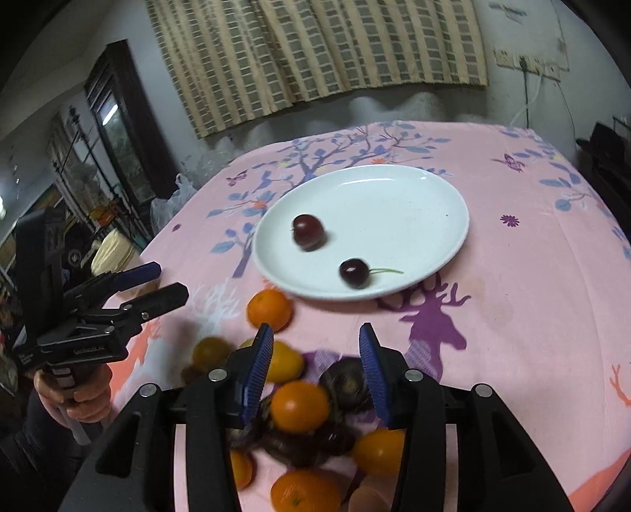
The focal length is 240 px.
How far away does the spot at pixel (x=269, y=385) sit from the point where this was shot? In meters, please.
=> 0.191 m
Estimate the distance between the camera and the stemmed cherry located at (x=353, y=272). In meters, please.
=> 0.211 m
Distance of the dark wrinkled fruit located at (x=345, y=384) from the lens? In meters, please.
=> 0.156 m
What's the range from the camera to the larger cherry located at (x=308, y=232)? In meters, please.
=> 0.269 m
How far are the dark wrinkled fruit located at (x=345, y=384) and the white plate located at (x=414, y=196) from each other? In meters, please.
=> 0.258 m
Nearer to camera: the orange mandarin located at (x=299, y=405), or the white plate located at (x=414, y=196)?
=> the orange mandarin
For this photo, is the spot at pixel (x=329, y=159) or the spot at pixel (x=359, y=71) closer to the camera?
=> the spot at pixel (x=329, y=159)
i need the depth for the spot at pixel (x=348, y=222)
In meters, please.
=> 0.310 m
